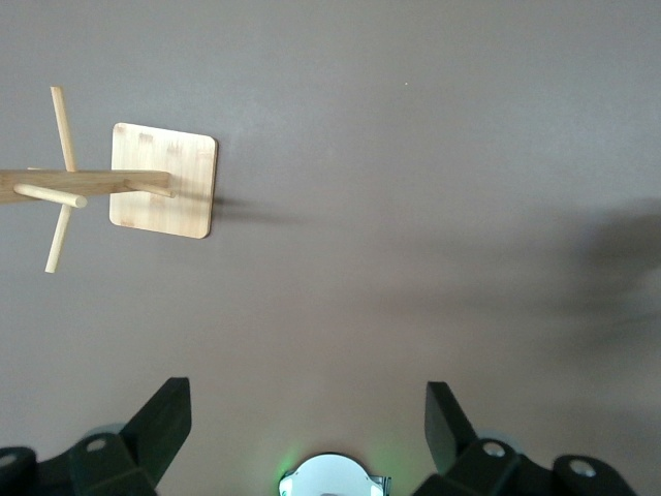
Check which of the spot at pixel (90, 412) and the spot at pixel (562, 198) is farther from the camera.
the spot at pixel (90, 412)
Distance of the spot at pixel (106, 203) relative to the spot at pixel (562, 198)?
Roughly 0.720 m in a straight line.
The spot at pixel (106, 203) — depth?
0.641 m from the camera.
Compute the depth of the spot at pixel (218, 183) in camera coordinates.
About 0.629 m.
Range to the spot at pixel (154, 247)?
The camera is 0.652 m from the spot at pixel (154, 247).
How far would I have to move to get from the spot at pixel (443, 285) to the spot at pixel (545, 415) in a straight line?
0.297 m or so.
